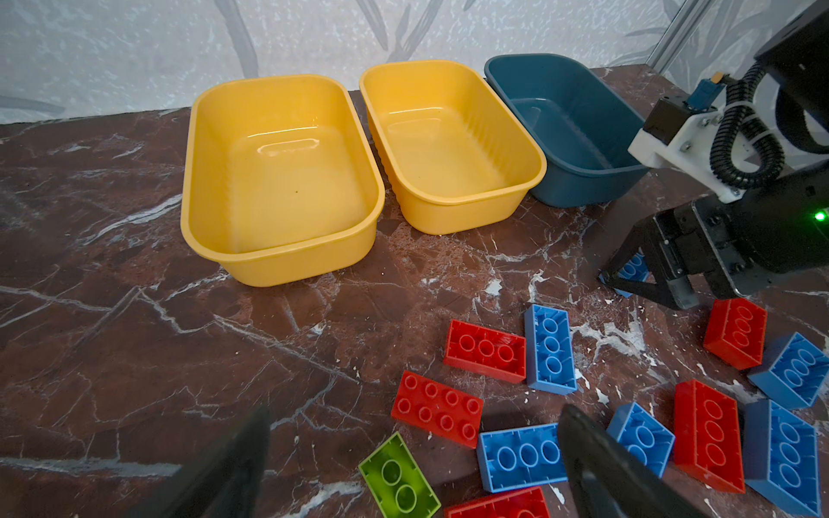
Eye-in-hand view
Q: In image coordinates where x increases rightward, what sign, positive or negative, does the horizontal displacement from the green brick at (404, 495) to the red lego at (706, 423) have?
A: positive
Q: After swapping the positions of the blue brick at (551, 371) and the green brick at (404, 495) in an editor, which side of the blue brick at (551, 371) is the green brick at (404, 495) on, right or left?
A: right
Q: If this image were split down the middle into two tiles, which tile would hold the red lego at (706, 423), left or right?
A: right
